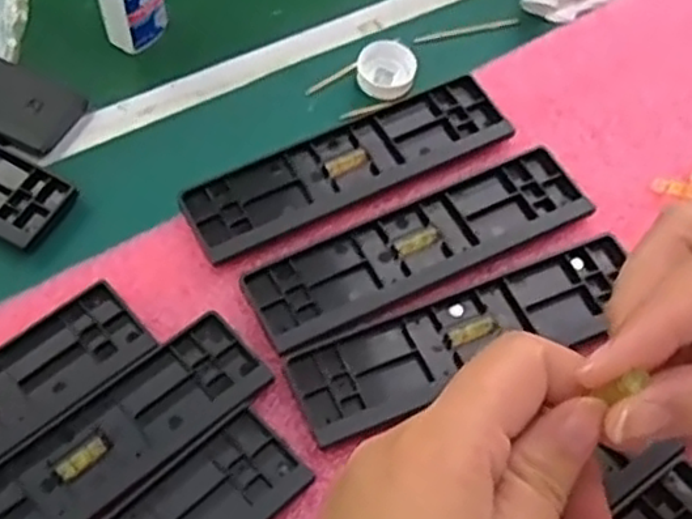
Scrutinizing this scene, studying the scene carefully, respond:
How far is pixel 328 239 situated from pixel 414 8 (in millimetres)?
185

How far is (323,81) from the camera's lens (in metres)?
0.457

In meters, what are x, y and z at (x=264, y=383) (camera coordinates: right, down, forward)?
(-0.033, 0.051, 0.342)

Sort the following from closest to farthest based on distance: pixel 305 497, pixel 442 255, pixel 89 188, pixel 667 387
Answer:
pixel 667 387, pixel 305 497, pixel 442 255, pixel 89 188

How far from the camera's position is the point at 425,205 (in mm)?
394

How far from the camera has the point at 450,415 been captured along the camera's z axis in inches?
8.57

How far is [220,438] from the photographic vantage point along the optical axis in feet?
1.082

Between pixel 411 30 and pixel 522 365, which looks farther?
pixel 411 30

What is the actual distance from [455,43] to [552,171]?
10.9 cm

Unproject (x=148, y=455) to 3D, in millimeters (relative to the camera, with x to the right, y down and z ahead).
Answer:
(-78, 78, 326)

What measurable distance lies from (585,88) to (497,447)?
277mm

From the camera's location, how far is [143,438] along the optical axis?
1.079ft

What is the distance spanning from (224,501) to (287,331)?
75mm

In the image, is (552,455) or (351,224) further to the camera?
(351,224)

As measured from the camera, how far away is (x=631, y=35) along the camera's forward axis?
0.455 metres

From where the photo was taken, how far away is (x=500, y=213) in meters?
0.394

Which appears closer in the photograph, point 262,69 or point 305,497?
point 305,497

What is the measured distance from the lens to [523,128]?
42.1 cm

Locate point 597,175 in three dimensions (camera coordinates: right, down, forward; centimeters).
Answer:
(11.8, -3.9, 41.0)

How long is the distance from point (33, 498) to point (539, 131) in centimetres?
28.5

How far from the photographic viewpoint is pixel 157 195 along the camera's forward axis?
0.426m

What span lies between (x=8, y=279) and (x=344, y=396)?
172 mm

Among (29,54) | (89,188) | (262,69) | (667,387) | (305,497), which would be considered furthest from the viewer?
(29,54)
